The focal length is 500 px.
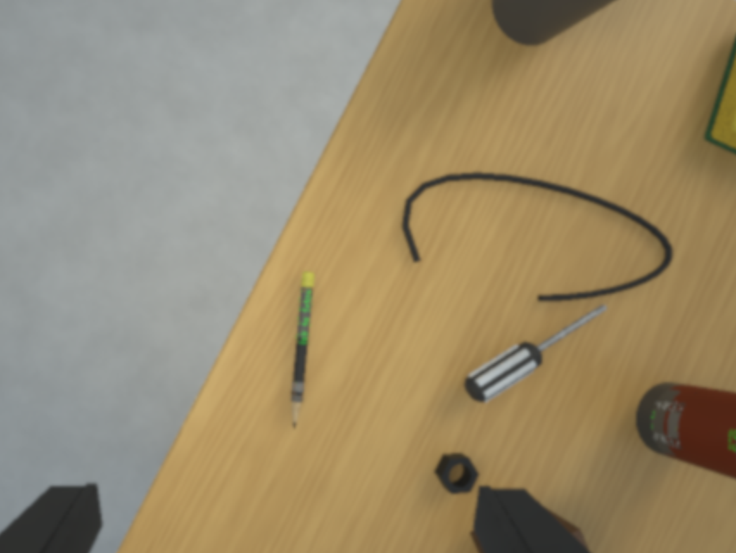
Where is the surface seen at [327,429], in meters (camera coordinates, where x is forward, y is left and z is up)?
(0.357, 0.031, -0.112)

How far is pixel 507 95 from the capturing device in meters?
0.415

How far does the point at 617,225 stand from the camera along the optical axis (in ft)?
1.423

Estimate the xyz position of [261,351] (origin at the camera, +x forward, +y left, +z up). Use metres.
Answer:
(0.348, 0.078, -0.054)

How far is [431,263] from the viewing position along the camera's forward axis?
388 mm

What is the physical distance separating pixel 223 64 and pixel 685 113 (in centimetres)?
90.9

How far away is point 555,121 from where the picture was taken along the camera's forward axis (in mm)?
425

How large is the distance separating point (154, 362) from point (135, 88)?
585mm

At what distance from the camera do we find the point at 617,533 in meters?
0.415

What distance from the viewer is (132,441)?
0.968 metres

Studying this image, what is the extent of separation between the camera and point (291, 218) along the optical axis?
14.21 inches

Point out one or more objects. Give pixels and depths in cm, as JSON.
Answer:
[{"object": "screwdriver", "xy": [515, 363], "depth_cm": 37.8}, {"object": "pencil", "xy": [301, 343], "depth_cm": 34.8}, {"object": "nut", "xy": [465, 477], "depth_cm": 37.6}]

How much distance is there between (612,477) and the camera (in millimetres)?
417

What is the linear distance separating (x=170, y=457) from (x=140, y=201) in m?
0.820

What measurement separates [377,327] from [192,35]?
38.33 inches
